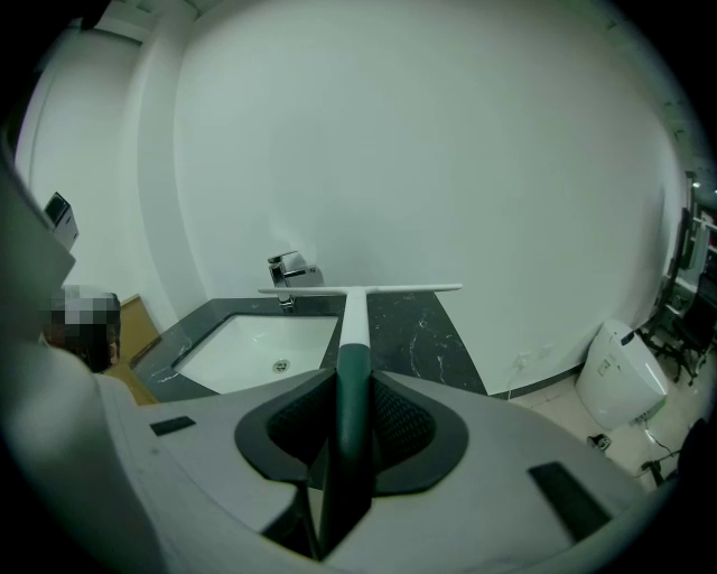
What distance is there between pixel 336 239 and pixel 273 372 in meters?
0.427

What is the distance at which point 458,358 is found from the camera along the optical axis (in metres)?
0.271

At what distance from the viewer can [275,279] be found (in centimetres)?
52.3

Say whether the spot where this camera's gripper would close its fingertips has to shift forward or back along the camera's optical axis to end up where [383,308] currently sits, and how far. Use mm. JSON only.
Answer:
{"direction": "forward", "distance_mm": 364}

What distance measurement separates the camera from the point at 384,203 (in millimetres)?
462

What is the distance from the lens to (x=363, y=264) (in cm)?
54.0

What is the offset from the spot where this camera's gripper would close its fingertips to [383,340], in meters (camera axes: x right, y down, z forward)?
(0.065, 0.068, 0.245)

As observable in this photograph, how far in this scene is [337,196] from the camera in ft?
1.547

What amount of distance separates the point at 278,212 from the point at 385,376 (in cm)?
58.2

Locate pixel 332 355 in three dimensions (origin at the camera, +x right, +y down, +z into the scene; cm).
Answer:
(-5.0, 14.5, 32.4)

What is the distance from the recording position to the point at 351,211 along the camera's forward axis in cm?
48.3

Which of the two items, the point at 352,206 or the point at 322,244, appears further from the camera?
the point at 322,244

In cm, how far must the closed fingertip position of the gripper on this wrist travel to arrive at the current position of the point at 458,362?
26.1

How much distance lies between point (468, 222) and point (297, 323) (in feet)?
2.012

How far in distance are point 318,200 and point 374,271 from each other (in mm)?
287

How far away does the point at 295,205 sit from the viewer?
0.496 metres

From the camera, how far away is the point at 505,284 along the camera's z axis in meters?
0.490

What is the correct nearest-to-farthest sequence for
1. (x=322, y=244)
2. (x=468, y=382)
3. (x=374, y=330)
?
(x=468, y=382), (x=374, y=330), (x=322, y=244)

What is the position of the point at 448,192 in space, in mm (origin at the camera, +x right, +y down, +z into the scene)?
(266, -267, 420)

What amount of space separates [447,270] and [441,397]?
1.705 ft

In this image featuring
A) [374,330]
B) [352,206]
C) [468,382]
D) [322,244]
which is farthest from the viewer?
[322,244]

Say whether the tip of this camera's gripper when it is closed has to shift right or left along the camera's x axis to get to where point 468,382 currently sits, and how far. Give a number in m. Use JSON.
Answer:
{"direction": "right", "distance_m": 0.188}

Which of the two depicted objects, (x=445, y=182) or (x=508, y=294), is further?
(x=508, y=294)

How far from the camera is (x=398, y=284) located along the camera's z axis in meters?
0.548

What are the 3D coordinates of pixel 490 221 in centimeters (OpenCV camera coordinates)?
(41.3, -19.5, 42.8)

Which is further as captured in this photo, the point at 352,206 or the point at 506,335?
the point at 506,335

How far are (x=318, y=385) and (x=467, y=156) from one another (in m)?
0.617
